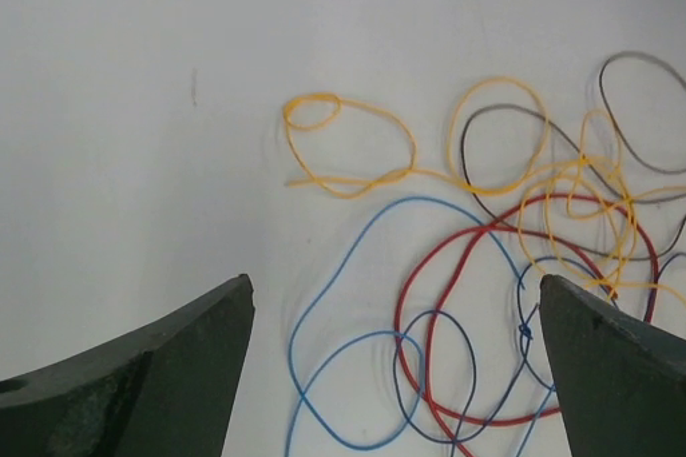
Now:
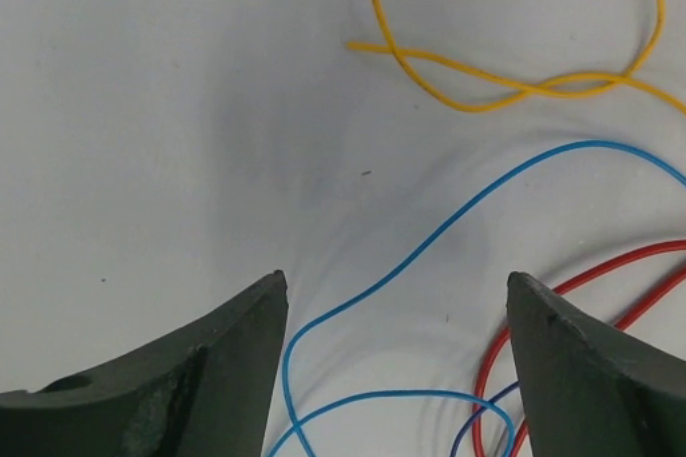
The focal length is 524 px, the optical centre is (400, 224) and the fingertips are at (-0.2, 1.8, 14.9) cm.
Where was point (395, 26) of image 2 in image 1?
[311, 169]
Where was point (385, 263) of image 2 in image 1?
[325, 280]
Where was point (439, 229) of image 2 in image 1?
[349, 256]
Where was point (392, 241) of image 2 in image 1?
[328, 269]
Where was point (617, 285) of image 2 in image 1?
[444, 262]
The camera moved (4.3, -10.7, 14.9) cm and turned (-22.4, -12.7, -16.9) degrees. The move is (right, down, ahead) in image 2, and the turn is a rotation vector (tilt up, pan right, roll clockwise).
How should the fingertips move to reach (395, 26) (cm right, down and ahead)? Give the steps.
Match in image 1: (311, 169)
Lens distortion: small
Without the rotation = (311, 169) rotated by (22.4, 12.7, 16.9) degrees = (479, -65)
Disparity in y = -65 - 26 = -91 px
Pixels from centre = -65 - 224 = -289 px
Depth = (focal length · move down - pixels from centre · move ahead) / disparity = (524 · (-10.7) - (-289) · 14.9) / (-91) = (-5606.8 - (-4306.1)) / (-91) = -1300.7 / (-91) = 14.3 cm
Right of the camera = (x - centre x) · depth / focal length = (395 - 400) · 14.3 / 524 = -0.1 cm
Down from the camera = (y - centre y) · depth / focal length = (26 - 224) · 14.3 / 524 = -5.4 cm
From the fingertips = (right, down, depth) - fingertips = (-0.1, -5.4, 14.3) - (-0.2, 1.8, 14.9) = (0.1, -7.2, -0.6) cm
Is that point where the fingertips would close? no
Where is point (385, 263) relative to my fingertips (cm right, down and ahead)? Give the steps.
Match in image 1: (325, 280)
Lens distortion: small
Without the rotation = (325, 280) rotated by (22.4, 12.7, 16.9) degrees = (459, 66)
Disparity in y = 66 - 263 = -197 px
Pixels from centre = 66 - 224 = -158 px
Depth = (focal length · move down - pixels from centre · move ahead) / disparity = (524 · (-10.7) - (-158) · 14.9) / (-197) = (-5606.8 - (-2354.2)) / (-197) = -3252.6 / (-197) = 16.5 cm
Right of the camera = (x - centre x) · depth / focal length = (385 - 400) · 16.5 / 524 = -0.5 cm
Down from the camera = (y - centre y) · depth / focal length = (263 - 224) · 16.5 / 524 = 1.2 cm
From the fingertips = (right, down, depth) - fingertips = (-0.5, 1.2, 16.5) - (-0.2, 1.8, 14.9) = (-0.3, -0.6, 1.6) cm
Is that point where the fingertips would close? maybe
